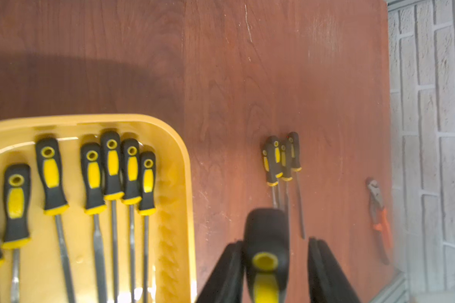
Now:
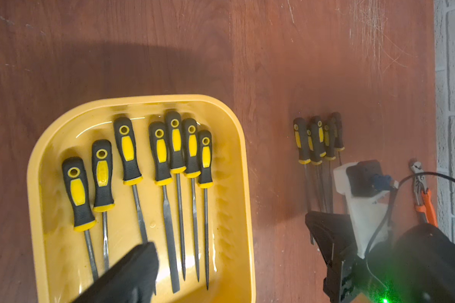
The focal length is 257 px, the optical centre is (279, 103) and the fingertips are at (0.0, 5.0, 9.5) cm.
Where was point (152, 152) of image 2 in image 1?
[83, 176]
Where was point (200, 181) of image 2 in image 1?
[140, 208]
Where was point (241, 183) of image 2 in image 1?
[185, 210]
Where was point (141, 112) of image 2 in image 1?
[73, 131]
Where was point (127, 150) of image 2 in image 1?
[50, 175]
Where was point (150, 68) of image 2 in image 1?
[86, 84]
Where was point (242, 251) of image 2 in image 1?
[183, 286]
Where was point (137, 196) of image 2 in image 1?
[61, 227]
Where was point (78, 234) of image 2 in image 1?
out of view
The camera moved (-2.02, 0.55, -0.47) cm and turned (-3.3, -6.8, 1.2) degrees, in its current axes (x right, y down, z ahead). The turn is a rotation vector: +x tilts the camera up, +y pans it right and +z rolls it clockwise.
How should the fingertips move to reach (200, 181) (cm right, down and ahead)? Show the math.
In image 1: (140, 208)
Lens distortion: small
With the camera's turn undone = (140, 208) rotated by (3.3, 6.8, -1.2) degrees = (181, 188)
Shift in x = 181 − 200 = -19 px
Pixels from centre = 181 − 279 = -98 px
Depth = (focal length × move right − pixels from centre × move ahead) ÷ shift = (257 × (-2.02) − (-98) × (-0.47)) ÷ (-19) = (-519.14 − 46.06) ÷ (-19) = -565.2 ÷ (-19) = 29.7 cm
Right of the camera ≈ -9.1 cm
Down from the camera ≈ 8.5 cm
From the fingertips = (right, down, depth) − fingertips = (-9.1, 8.5, 29.7) − (0.0, 5.0, 9.5) = (-9.1, 3.5, 20.2) cm
Between the fingers? no
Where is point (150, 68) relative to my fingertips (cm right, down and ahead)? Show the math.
In image 1: (86, 84)
Lens distortion: small
With the camera's turn undone = (86, 84) rotated by (3.3, 6.8, -1.2) degrees = (129, 75)
Shift in x = 129 − 150 = -21 px
Pixels from centre = 129 − 279 = -150 px
Depth = (focal length × move right − pixels from centre × move ahead) ÷ shift = (257 × (-2.02) − (-150) × (-0.47)) ÷ (-21) = (-519.14 − 70.5) ÷ (-21) = -589.64 ÷ (-21) = 28.1 cm
Right of the camera ≈ -14.1 cm
Down from the camera ≈ -3.5 cm
From the fingertips = (right, down, depth) − fingertips = (-14.1, -3.5, 28.1) − (0.0, 5.0, 9.5) = (-14.1, -8.5, 18.6) cm
Between the fingers? no
